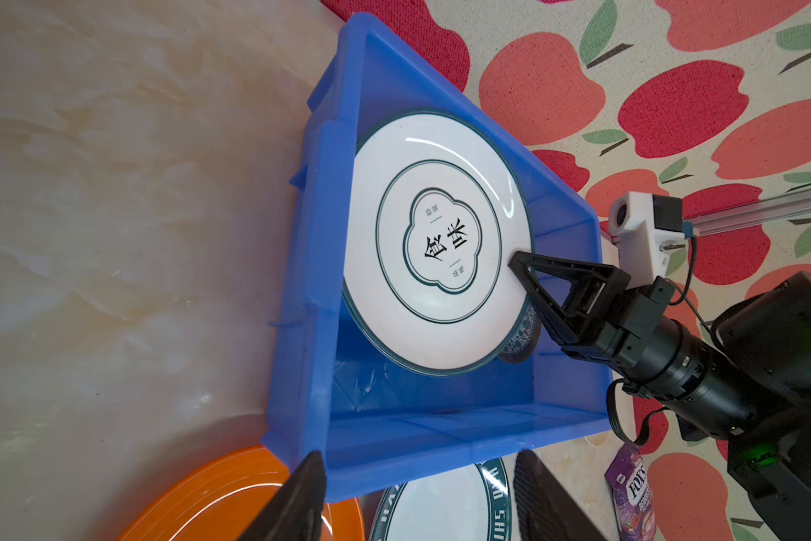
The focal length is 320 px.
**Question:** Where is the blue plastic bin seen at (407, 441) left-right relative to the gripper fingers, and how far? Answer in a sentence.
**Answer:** Laterally, the blue plastic bin lies away from the gripper tips by 0.3 in left.

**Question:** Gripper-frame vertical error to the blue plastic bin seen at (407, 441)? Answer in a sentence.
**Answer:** In the end effector's frame, the vertical correction needed to align with the blue plastic bin seen at (407, 441) is 3.1 in down.

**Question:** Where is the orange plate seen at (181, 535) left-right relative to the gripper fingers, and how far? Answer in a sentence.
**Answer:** Laterally, the orange plate lies away from the gripper tips by 4.8 in left.

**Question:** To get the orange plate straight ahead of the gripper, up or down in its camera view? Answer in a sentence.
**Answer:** Aiming the end effector at the orange plate requires, in the camera image, a move down.

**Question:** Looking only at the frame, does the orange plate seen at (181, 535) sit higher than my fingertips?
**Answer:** No.

